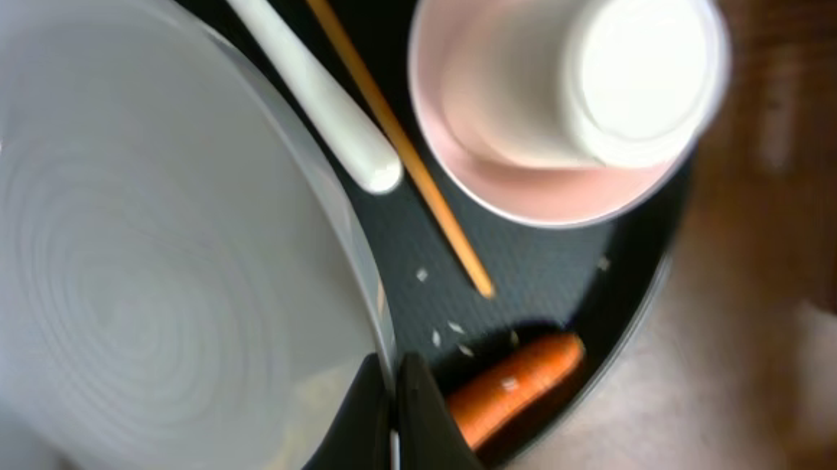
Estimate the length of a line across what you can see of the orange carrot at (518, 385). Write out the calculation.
Real span ≈ 2.3 cm
Edges: (500, 363), (532, 402)
Span in pixels = √((532 - 500)² + (402 - 363)²) = 50 px
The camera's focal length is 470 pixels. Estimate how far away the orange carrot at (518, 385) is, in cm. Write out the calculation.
Distance from the camera = focal length · real span / span in pixels = 470 · 2.3 / 50 = 21.6 cm
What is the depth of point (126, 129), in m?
0.126
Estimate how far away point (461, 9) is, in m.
0.202
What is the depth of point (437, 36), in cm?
20.0
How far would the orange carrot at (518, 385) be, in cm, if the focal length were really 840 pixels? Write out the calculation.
Distance from the camera = focal length · real span / span in pixels = 840 · 2.3 / 50 = 38.6 cm
